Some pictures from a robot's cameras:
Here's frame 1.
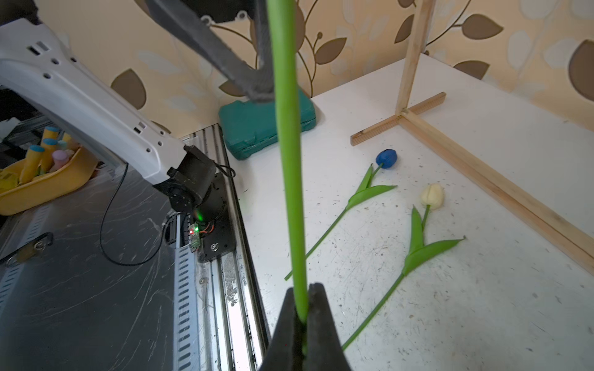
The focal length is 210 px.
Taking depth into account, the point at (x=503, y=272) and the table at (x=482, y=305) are 5.8 cm apart.
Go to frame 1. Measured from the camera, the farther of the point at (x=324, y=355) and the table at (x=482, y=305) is the table at (x=482, y=305).
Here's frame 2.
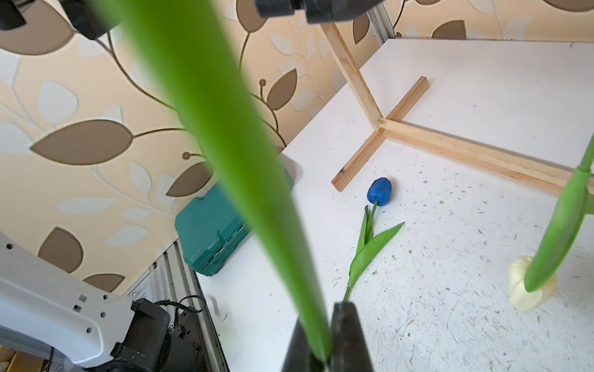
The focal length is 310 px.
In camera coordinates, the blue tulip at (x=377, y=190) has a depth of 46.8 cm.
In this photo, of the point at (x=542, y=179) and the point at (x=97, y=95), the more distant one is the point at (x=97, y=95).
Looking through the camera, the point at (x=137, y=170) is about 67.9 cm away.
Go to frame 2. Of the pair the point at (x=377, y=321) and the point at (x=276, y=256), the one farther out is the point at (x=377, y=321).
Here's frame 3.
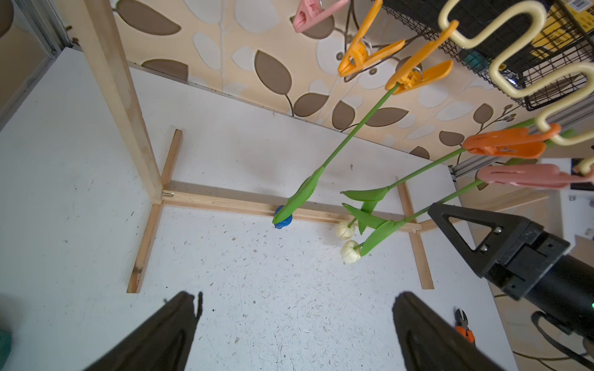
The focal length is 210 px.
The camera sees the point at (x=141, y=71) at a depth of 45.2 cm.
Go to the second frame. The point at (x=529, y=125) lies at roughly 40.4 cm from the camera.
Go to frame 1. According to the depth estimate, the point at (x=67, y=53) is 25.2 cm from the camera.
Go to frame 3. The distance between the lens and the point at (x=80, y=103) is 38.4 cm.
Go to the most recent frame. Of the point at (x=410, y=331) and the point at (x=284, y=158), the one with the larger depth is the point at (x=284, y=158).
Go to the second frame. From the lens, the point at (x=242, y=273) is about 58.6 cm away.
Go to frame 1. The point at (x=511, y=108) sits 47.1 cm from the camera.
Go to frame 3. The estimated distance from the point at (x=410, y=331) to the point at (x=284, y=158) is 44.3 cm.
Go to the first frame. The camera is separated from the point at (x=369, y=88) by 61.5 cm.
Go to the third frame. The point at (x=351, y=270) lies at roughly 45.1 cm from the camera.
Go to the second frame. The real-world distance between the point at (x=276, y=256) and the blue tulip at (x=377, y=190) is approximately 42.5 cm.
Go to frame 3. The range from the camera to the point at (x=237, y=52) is 44.7 cm.
